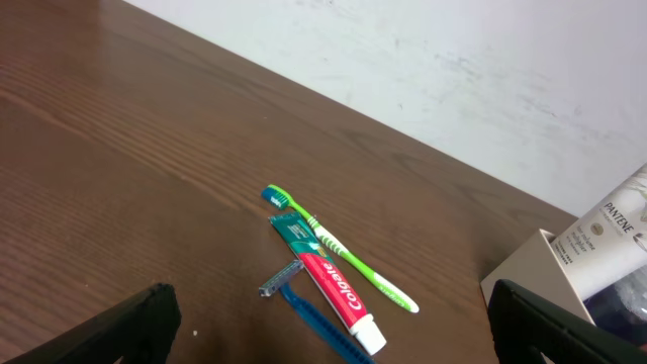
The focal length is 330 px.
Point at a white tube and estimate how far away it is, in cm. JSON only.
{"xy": [601, 246], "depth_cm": 25.5}
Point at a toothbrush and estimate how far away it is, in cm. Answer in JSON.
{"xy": [275, 193], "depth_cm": 33.3}
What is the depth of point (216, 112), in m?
0.425
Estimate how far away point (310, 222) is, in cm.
32.3
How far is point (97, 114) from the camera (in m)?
0.338
